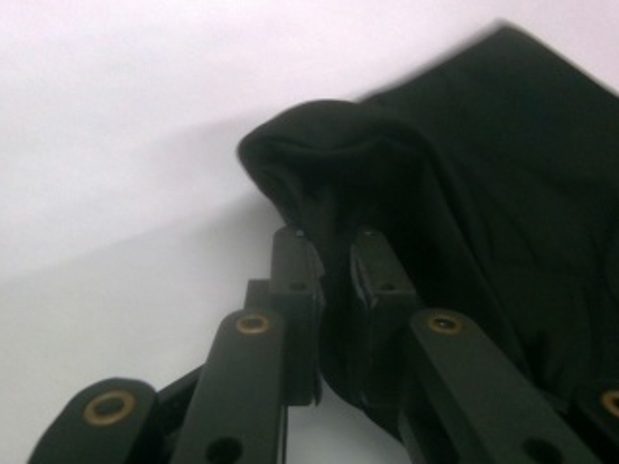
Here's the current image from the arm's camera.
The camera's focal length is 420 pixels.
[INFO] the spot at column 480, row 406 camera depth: 6 centimeters
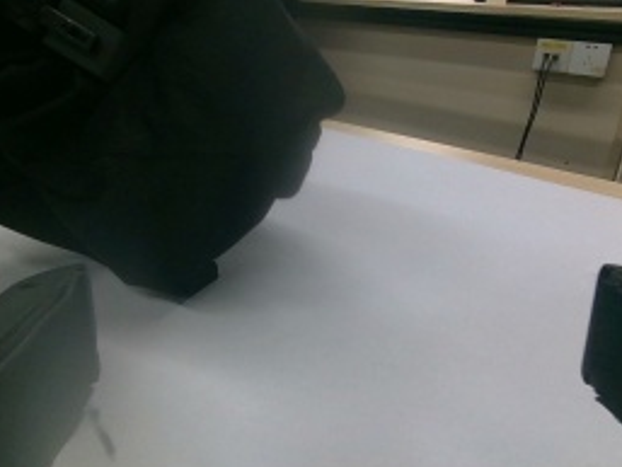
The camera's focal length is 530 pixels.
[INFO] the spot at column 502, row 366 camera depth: 23 centimeters
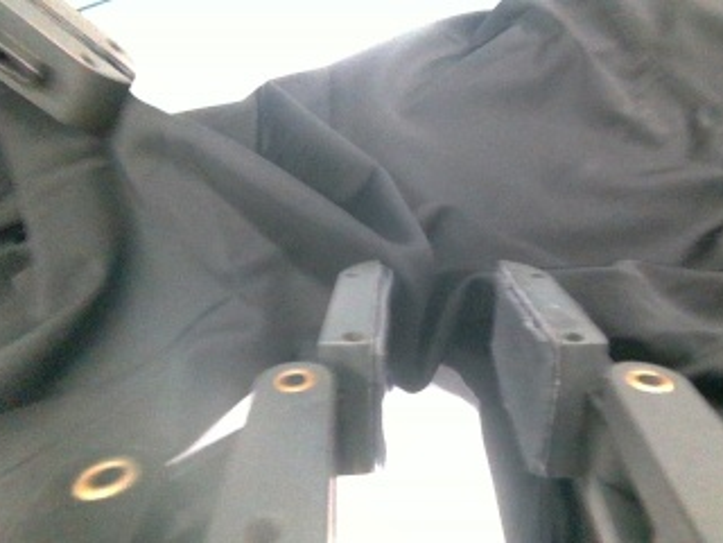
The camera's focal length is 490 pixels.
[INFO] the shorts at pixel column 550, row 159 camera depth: 19 centimeters
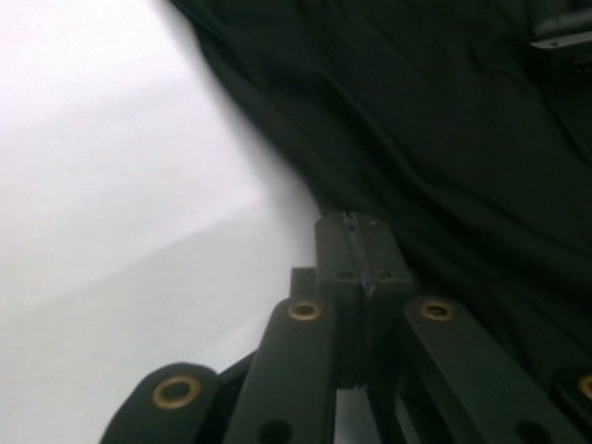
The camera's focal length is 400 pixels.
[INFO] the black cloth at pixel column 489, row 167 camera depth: 17 centimeters
